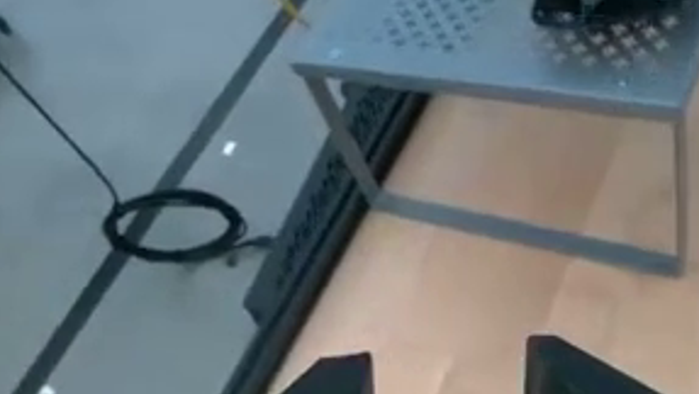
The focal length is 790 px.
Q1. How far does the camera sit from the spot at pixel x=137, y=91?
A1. around 7.6 ft

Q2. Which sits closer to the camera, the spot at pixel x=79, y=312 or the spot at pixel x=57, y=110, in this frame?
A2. the spot at pixel x=79, y=312

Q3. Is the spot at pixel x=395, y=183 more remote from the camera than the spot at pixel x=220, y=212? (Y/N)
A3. N

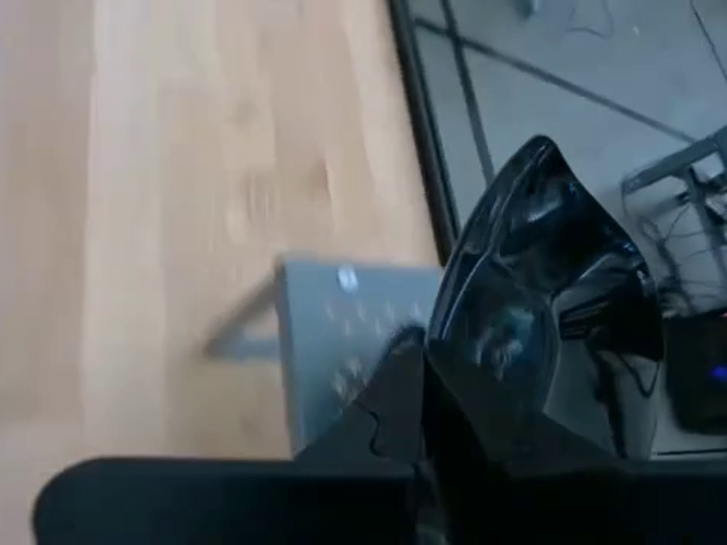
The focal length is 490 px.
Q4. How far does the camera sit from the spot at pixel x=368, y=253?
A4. around 1.4 ft

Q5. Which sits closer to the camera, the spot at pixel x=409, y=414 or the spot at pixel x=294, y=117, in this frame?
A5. the spot at pixel x=409, y=414

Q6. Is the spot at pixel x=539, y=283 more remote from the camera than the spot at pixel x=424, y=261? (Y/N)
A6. N

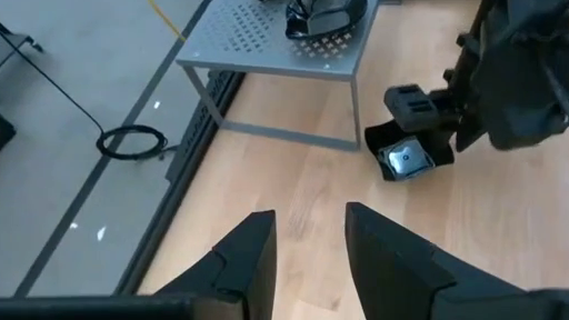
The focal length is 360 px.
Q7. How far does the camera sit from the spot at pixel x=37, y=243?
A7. around 5.3 ft

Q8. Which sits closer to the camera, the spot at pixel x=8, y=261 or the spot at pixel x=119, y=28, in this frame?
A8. the spot at pixel x=8, y=261

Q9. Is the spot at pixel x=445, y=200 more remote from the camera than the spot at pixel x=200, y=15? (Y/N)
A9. N

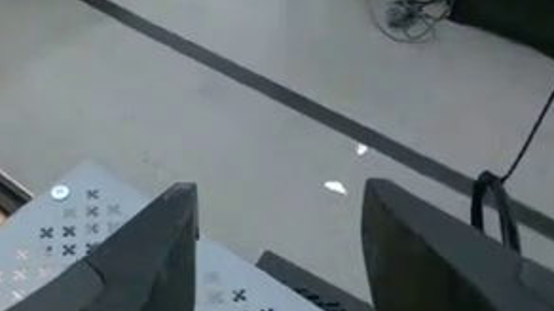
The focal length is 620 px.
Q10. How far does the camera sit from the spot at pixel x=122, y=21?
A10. around 6.8 ft

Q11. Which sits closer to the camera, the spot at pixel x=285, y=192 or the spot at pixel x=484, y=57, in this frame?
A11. the spot at pixel x=285, y=192

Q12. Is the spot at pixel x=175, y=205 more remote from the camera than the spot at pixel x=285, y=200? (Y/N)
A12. N

